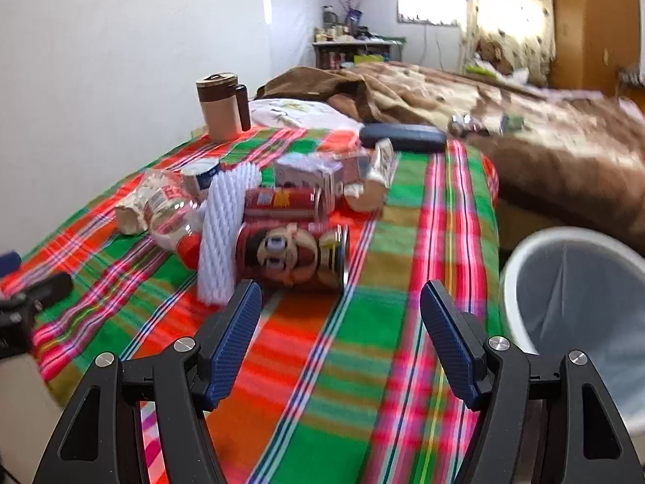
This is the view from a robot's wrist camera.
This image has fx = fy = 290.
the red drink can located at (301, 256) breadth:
1.9 inches
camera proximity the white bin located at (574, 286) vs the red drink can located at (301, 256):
the red drink can
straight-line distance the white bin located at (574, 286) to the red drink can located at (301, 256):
12.8 inches
